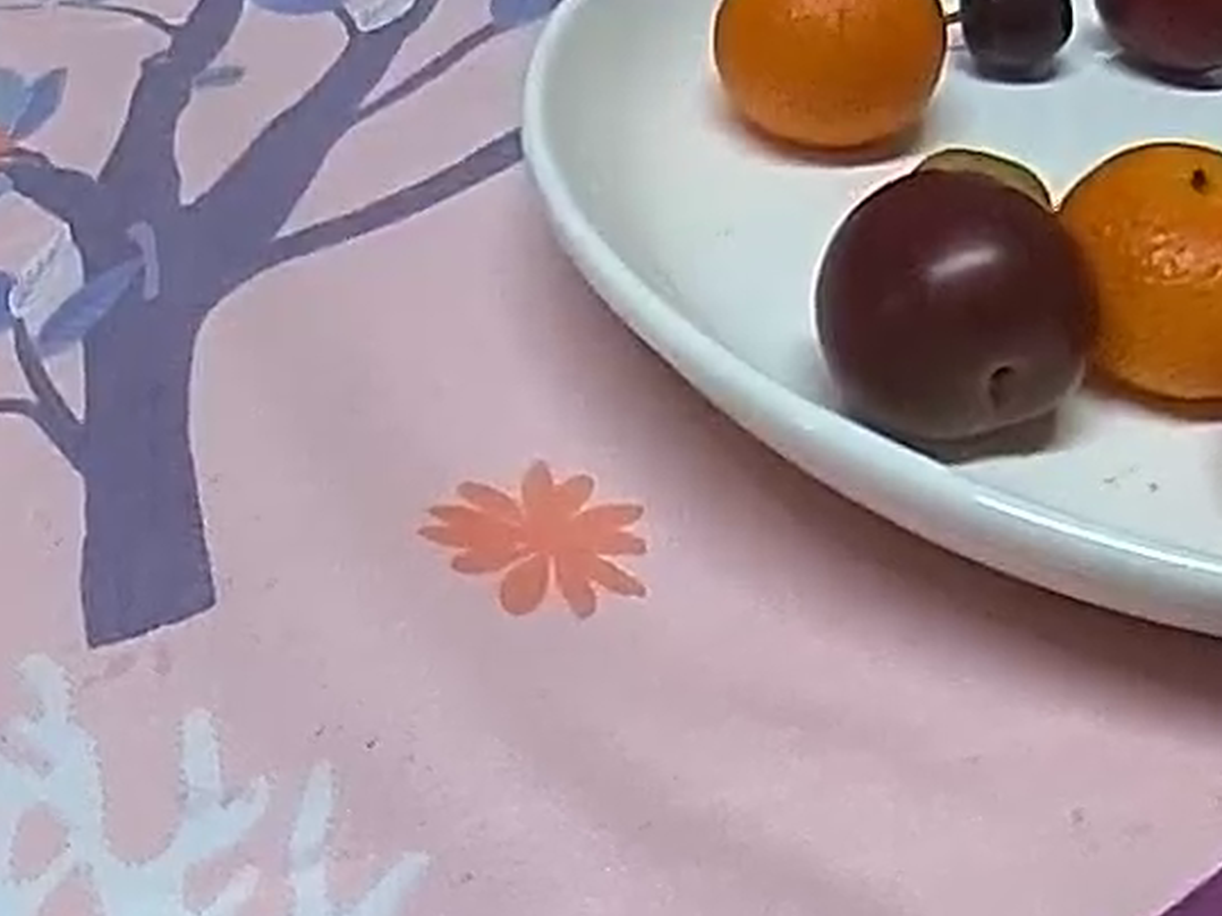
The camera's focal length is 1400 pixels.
> Placing a thin print of this photo face down on a lightbox and looking down through the paper, which side would the small orange at 828,48 appear on: left or right?
left
> If someone blew on the small orange at 828,48 from the side facing the middle of the photo, which way would it drift in the image, right or left?
right
> Pushing it away from the image centre, which direction does the dark fruit at 955,302 go: right or left?
right
